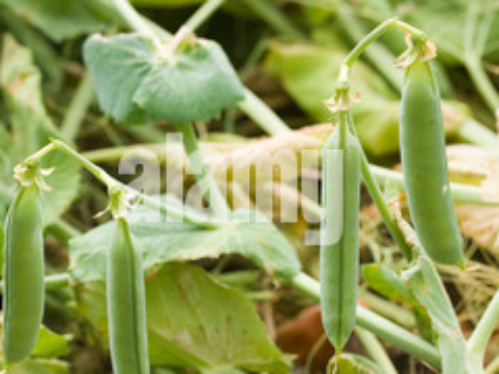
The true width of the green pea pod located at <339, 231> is 0.4 inches.
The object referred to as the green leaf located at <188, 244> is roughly 3.0 inches long.
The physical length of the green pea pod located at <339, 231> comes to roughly 2.8 inches.
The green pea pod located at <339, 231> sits 19.9 inches from the camera.
